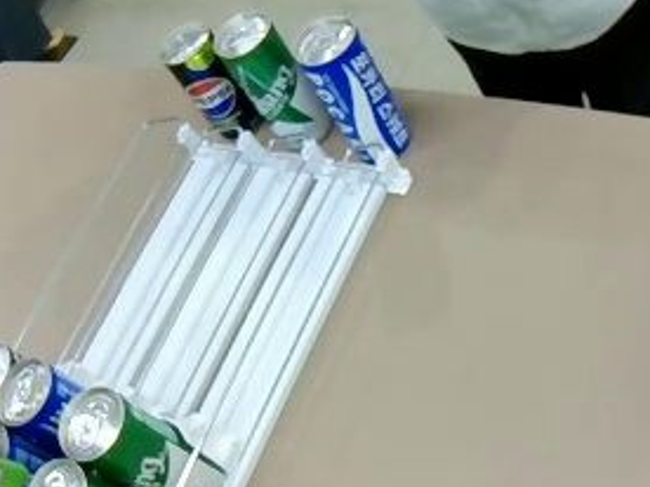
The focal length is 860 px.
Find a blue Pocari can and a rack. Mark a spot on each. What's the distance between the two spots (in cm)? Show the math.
Blue Pocari can: pixel (337, 64), depth ≈ 62.8 cm
Rack: pixel (234, 241), depth ≈ 73.6 cm
Offset in the image plane ≈ 15.6 cm
Depth offset = 73.6 - 62.8 = 10.8 cm
Straight-line distance = sqrt(offset in the image plane^2 + depth offset^2) = sqrt(15.6^2 + 10.8^2) = 19.0 cm
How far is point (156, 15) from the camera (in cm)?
256.6
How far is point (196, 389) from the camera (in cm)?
67.9
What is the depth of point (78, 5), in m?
2.809
